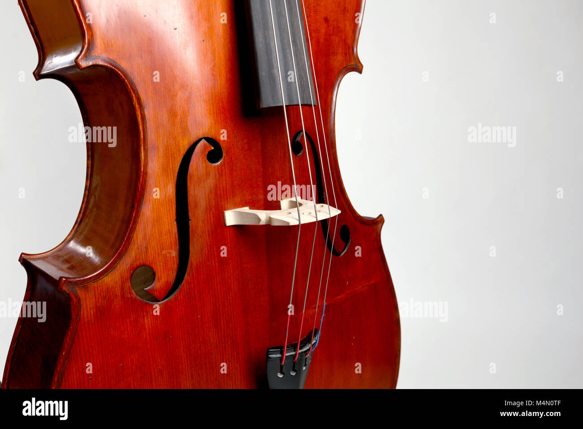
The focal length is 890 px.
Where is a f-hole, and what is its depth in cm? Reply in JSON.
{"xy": [180, 225], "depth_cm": 68.8}
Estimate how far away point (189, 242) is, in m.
0.689
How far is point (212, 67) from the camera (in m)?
0.704
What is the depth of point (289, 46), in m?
0.728
